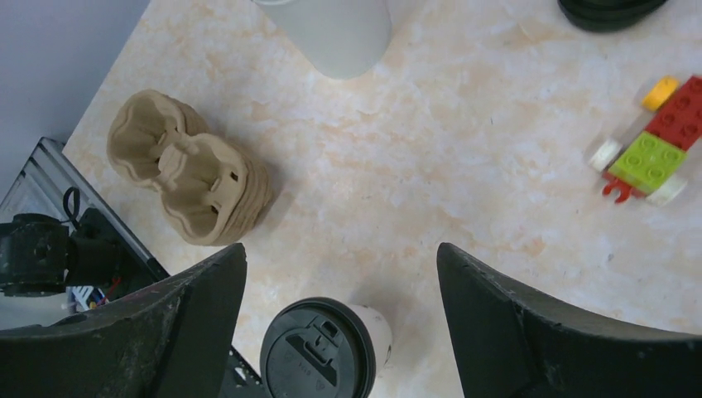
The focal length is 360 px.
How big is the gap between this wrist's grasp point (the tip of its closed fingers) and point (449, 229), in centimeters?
22.2

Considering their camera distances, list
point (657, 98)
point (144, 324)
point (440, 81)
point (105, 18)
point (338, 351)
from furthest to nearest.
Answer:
point (105, 18) > point (440, 81) > point (657, 98) > point (338, 351) > point (144, 324)

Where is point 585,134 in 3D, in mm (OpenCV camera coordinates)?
(210, -60, 318)

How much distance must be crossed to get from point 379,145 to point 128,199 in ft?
1.264

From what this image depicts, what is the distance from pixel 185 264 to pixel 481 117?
1.298 feet

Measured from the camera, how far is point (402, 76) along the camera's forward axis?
395 mm

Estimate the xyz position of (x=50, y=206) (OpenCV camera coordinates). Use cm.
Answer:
(-49.7, 0.8, 58.3)

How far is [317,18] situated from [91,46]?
20.21 inches

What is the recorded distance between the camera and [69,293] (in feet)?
1.726

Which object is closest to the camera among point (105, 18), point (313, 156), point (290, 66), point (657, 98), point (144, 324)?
point (144, 324)

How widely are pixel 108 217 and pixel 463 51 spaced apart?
1.749 ft

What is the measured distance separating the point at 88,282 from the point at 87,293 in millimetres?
80

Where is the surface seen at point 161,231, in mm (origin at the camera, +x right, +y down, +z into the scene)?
(-260, 41, 487)

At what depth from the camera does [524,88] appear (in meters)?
0.345

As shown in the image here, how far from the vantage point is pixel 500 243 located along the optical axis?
328 mm

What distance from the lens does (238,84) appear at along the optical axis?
0.482 m

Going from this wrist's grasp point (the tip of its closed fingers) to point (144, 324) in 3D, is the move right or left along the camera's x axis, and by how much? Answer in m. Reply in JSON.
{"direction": "left", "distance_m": 0.039}

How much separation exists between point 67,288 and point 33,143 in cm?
28.2

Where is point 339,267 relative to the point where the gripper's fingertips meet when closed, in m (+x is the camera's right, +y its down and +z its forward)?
(-0.008, 0.050, 0.233)

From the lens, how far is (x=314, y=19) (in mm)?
322

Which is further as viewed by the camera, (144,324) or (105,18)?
(105,18)

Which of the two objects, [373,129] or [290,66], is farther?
[290,66]

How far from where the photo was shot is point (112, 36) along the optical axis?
62.0 centimetres

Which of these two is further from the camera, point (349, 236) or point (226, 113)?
point (226, 113)

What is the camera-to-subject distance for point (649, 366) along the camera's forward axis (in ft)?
0.156

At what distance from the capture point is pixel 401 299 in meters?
0.352

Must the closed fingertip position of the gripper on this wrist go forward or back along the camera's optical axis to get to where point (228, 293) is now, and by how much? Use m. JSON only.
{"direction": "back", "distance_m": 0.023}
